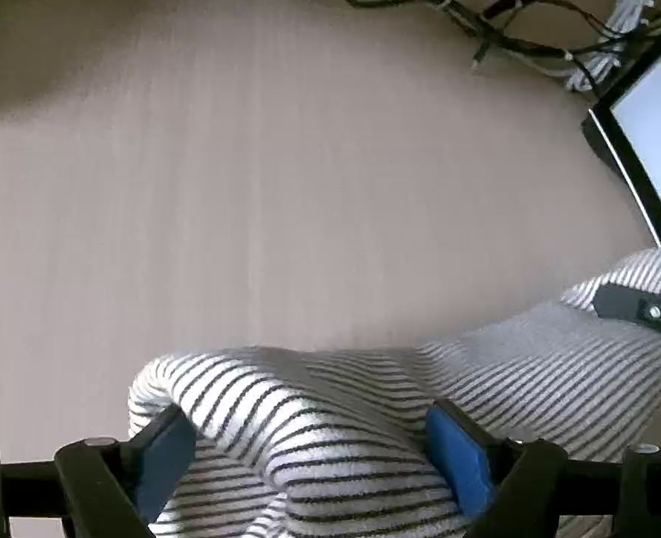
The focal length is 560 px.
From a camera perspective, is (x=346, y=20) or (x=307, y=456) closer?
(x=307, y=456)

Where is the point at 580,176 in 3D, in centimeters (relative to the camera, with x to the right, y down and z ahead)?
(22.5, -8.3, 46.1)

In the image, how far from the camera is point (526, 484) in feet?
0.28

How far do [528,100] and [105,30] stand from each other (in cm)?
38.7

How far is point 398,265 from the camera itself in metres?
0.28

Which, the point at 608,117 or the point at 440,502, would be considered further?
the point at 608,117

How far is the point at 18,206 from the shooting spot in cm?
19.7

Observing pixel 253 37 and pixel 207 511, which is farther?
pixel 253 37

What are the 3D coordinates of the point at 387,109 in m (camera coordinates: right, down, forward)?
(0.039, -0.106, 0.360)

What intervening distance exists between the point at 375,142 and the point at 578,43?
34.0cm

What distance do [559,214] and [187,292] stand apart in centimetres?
30.2

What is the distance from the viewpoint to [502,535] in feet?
0.23

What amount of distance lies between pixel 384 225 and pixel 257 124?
8.6 cm

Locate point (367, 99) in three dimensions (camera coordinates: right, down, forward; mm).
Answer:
(25, -111, 354)

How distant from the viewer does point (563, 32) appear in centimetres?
50.2

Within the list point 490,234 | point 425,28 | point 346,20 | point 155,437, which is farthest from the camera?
point 425,28

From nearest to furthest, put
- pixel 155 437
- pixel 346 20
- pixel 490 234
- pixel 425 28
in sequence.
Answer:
pixel 155 437 < pixel 490 234 < pixel 346 20 < pixel 425 28

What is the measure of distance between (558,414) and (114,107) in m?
0.23

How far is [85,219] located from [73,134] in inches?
1.91

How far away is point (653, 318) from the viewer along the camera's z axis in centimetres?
22.2

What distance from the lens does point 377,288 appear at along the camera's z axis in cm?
26.4

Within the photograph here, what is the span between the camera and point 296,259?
25.1 cm

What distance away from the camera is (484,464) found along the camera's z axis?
0.11m
